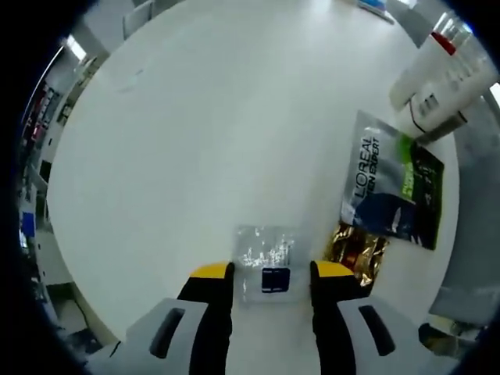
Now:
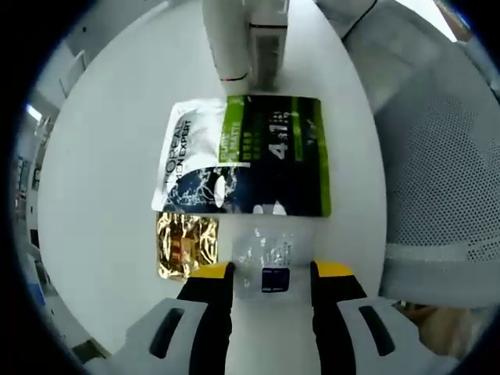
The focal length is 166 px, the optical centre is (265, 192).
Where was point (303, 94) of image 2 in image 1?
[438, 158]
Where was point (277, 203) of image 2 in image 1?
[418, 237]
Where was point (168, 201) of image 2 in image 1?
[356, 215]
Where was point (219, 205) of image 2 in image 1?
[394, 230]
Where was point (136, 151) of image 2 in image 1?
[308, 137]
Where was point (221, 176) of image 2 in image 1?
[399, 207]
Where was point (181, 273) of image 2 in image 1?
hidden
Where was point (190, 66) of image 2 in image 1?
[354, 71]
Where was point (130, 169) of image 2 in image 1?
[299, 156]
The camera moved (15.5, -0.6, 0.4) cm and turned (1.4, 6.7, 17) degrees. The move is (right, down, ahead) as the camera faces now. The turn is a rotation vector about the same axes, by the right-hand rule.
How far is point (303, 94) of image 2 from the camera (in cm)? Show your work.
Same point in image 1: (438, 158)
Lens distortion: too large to triangulate
Depth ≈ 15.3 cm
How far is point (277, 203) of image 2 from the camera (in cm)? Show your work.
Same point in image 1: (418, 237)
Lens distortion: too large to triangulate
Depth ≈ 13.2 cm
